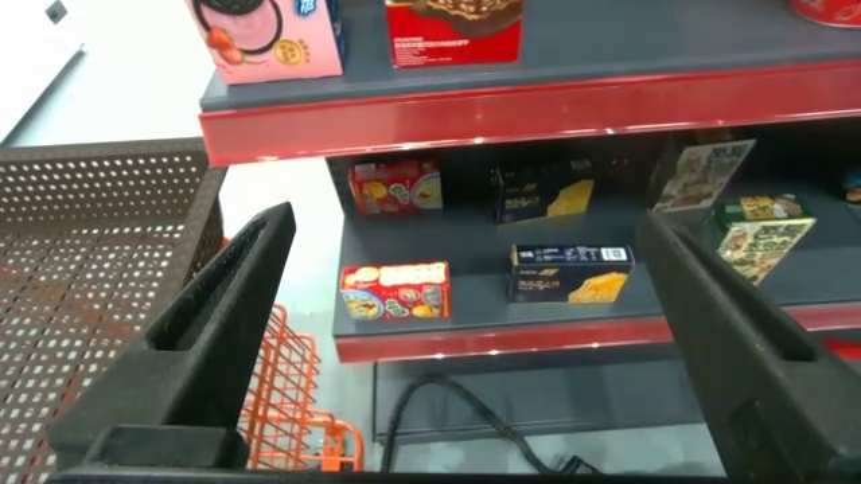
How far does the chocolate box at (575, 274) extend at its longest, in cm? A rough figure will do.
Roughly 17 cm
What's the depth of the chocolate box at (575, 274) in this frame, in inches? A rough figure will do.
Roughly 26 in
